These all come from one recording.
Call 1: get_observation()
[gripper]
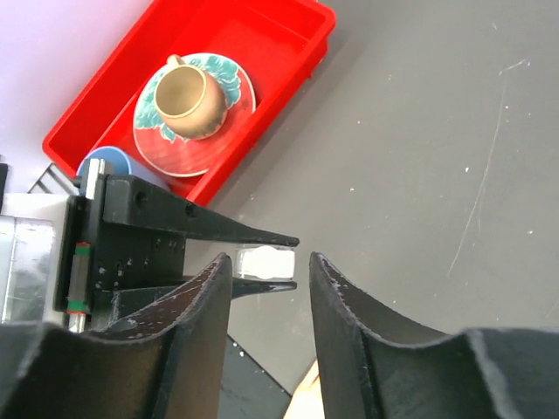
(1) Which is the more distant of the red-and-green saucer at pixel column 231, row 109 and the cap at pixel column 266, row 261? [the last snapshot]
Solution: the red-and-green saucer
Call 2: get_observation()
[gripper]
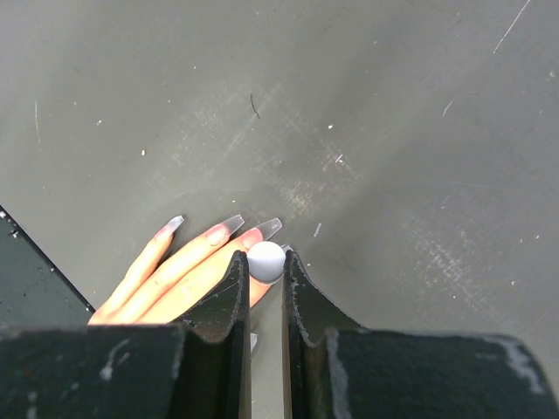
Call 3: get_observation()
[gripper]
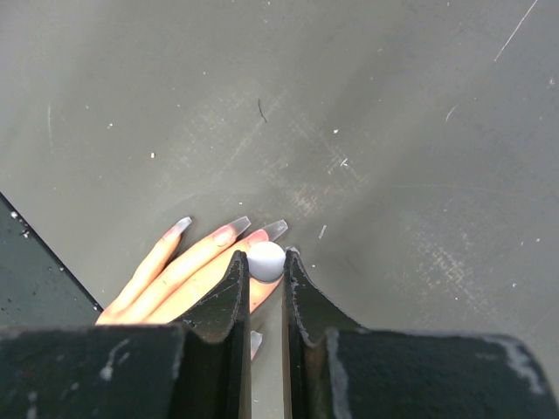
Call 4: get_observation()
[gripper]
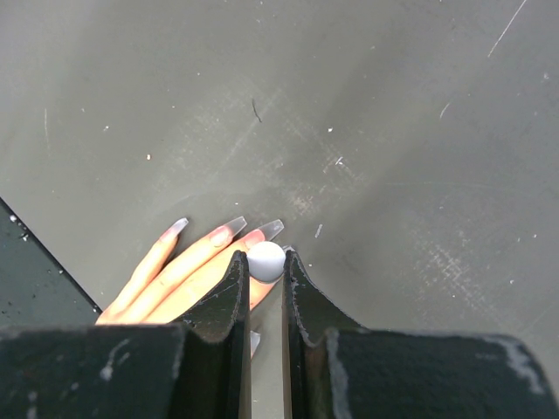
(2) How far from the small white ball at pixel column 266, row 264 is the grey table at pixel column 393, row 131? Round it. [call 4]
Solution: 9 cm
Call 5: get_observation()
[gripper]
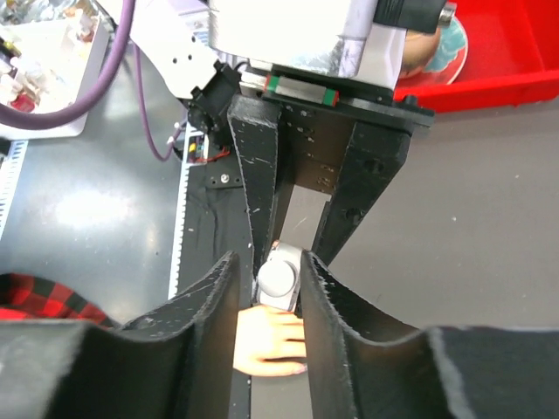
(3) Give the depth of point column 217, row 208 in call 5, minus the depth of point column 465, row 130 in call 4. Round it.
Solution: 38 cm
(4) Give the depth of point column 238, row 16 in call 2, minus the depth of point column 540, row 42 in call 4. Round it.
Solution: 3 cm
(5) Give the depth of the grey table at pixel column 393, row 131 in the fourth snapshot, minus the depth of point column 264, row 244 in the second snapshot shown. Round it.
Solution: 3 cm
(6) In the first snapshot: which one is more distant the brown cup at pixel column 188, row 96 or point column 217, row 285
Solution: the brown cup at pixel column 188, row 96
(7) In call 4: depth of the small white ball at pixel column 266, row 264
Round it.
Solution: 13 cm
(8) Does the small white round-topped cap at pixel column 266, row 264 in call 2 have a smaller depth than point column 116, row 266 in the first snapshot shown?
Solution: yes
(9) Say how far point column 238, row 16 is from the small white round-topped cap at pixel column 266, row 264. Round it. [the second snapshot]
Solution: 13 cm
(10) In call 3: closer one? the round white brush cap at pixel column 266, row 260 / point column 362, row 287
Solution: the round white brush cap at pixel column 266, row 260
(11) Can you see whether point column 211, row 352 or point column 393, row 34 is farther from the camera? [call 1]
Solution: point column 393, row 34
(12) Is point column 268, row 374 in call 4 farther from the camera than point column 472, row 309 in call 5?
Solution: no
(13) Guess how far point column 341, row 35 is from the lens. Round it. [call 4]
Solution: 17 cm
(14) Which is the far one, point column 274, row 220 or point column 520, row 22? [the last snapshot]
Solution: point column 520, row 22
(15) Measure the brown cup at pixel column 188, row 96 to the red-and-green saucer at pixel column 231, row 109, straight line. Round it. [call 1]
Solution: 7 cm
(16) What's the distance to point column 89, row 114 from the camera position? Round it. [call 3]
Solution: 22 cm
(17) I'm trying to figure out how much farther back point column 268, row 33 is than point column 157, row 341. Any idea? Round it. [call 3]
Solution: 14 cm
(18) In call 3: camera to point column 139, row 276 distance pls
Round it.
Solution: 20 cm
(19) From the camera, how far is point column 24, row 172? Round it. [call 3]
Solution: 24 cm
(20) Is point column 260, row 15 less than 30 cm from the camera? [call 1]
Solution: no
